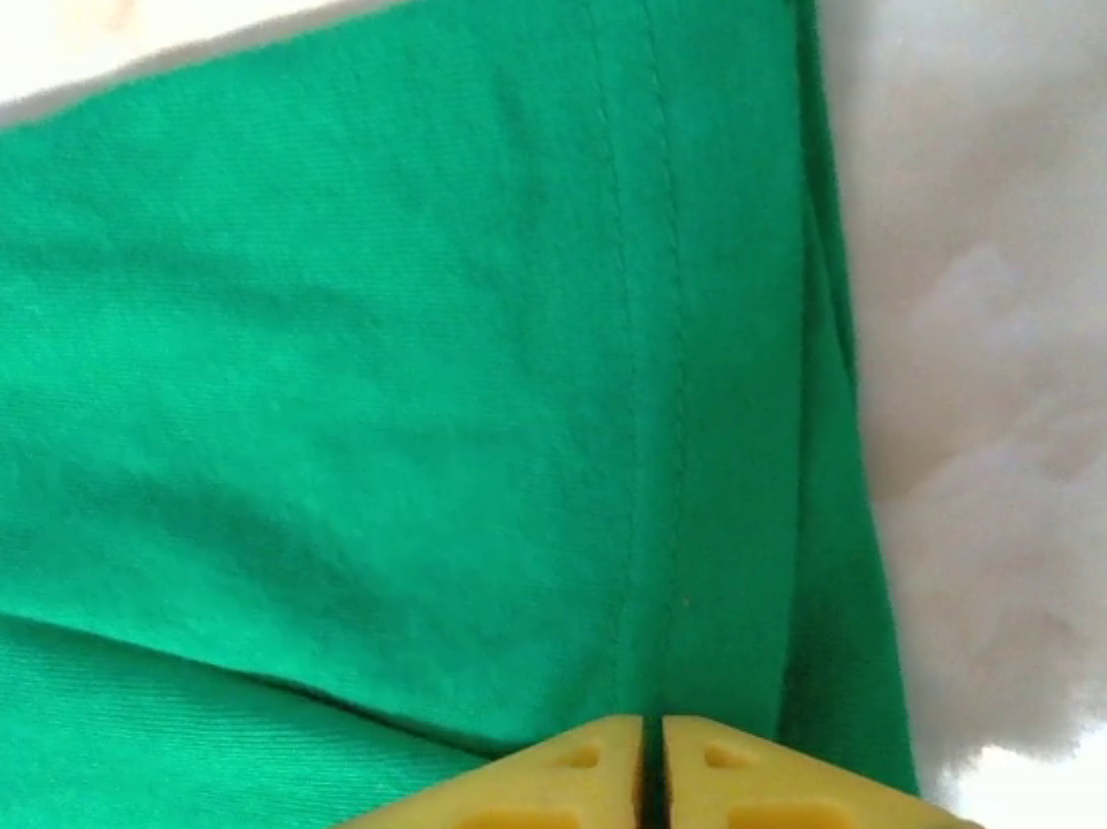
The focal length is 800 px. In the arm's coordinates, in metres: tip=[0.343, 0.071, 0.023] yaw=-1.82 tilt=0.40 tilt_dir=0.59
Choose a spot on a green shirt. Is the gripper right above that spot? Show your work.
Green shirt: at (366, 364)
Where the gripper would land: (683, 704)
Offset right in the picture ≈ -0.043 m
Offset up in the picture ≈ 0.044 m
Picture right, in the arm's axes = (cos(yaw), sin(yaw)) = (cos(-1.82), sin(-1.82)) = (-0.247, -0.969)
Picture up, in the arm's axes = (-sin(yaw), cos(yaw)) = (0.969, -0.247)
Move = offset right · picture right + offset up · picture up = -0.043 · (-0.247, -0.969) + 0.044 · (0.969, -0.247) = (0.053, 0.031) m
New position = tip + move = (0.343, 0.071) + (0.053, 0.031) = (0.396, 0.102) m
Distance to move = √(0.053² + 0.031²) = 0.061 m
Lined up (within 0.02 m)? 0.061 ≥ 0.02, so no
